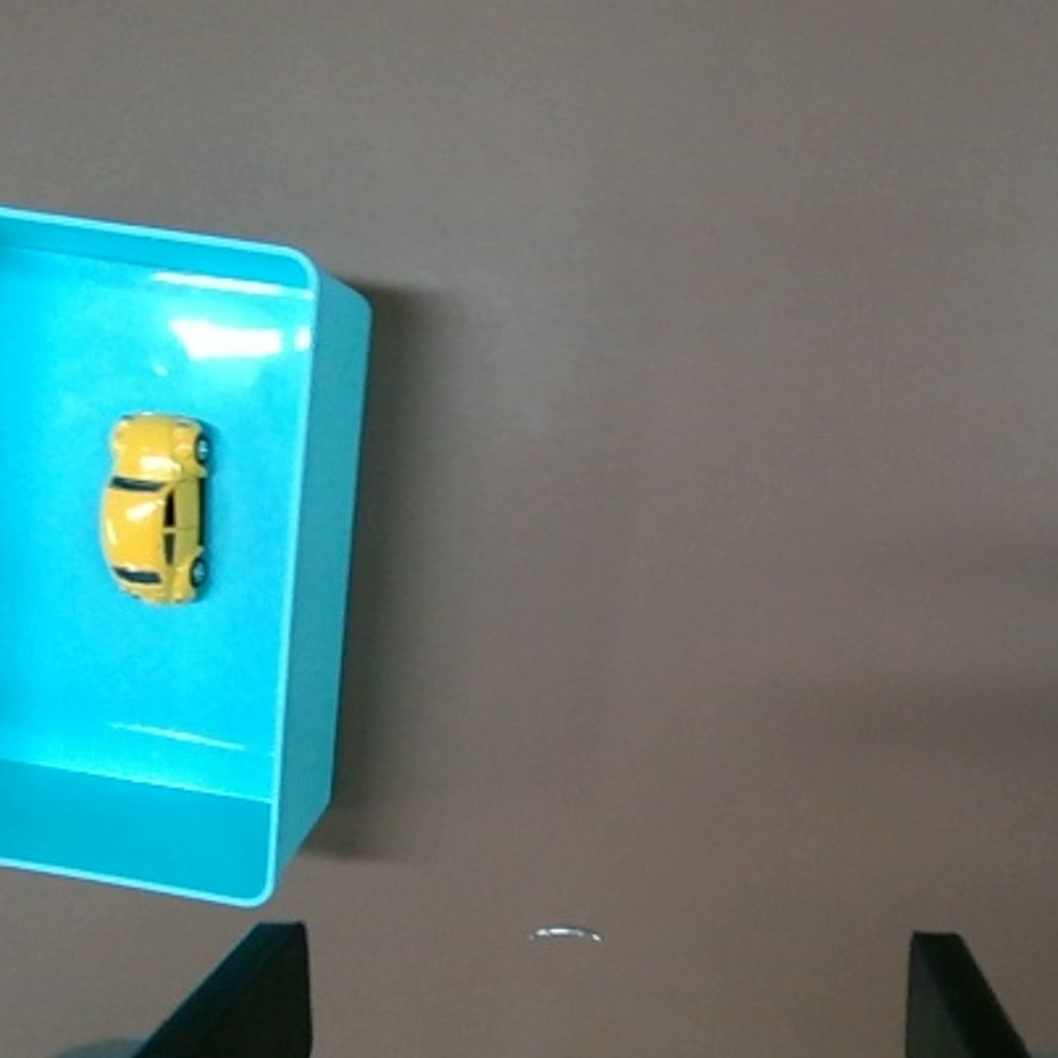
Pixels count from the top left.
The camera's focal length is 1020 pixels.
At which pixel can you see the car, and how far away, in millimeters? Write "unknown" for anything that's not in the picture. [161, 505], 543 mm
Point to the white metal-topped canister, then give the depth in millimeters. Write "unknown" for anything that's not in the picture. unknown
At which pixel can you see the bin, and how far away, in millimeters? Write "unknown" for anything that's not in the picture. [313, 597], 510 mm
